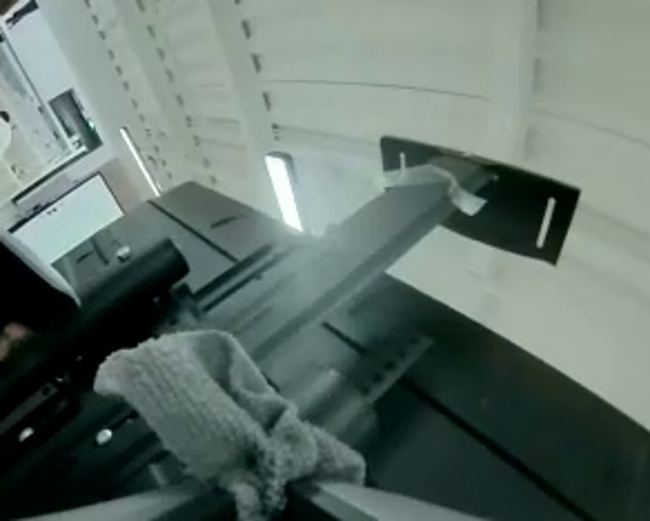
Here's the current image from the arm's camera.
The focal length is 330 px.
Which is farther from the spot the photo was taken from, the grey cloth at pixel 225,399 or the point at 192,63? point at 192,63
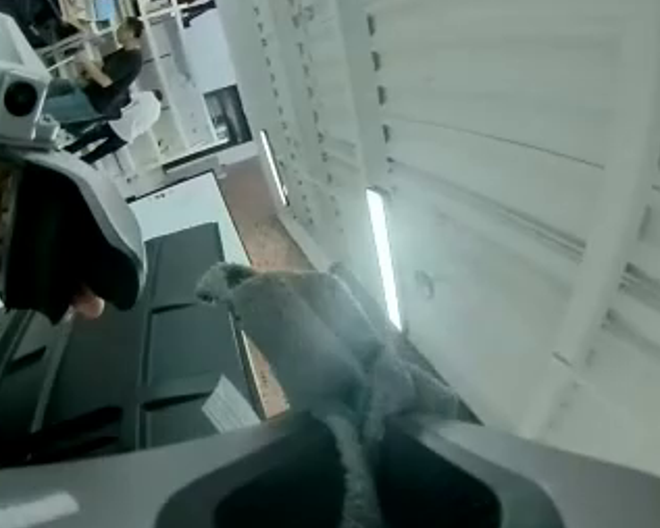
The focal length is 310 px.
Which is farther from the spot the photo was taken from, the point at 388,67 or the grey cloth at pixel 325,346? point at 388,67
